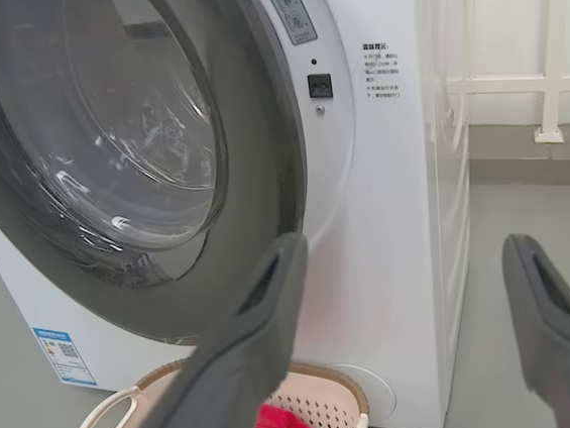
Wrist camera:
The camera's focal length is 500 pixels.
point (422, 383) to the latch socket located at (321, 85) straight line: 374 mm
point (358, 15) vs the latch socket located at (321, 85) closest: Point (358, 15)
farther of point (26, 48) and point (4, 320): Point (4, 320)
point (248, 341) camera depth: 86 mm
